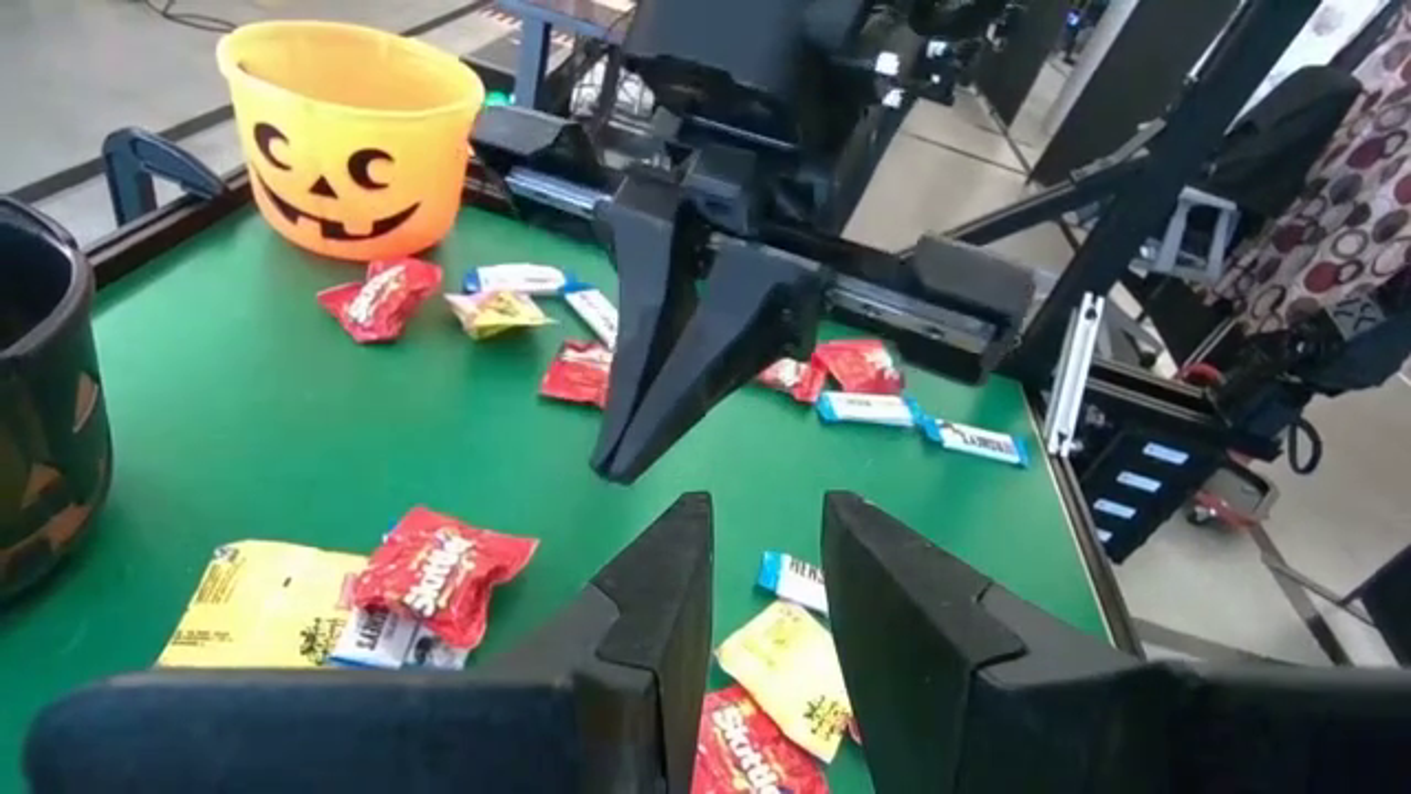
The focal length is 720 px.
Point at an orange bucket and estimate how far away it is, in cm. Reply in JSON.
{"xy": [336, 120], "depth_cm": 47.1}
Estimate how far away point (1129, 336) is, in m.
3.145
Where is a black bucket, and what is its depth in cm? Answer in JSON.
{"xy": [56, 442], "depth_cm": 28.3}
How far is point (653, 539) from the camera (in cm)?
8.7
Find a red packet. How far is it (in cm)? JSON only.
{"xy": [375, 305], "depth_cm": 50.3}
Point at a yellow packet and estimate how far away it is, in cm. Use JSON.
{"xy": [777, 653], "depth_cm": 39.0}
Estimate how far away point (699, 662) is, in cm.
8.4
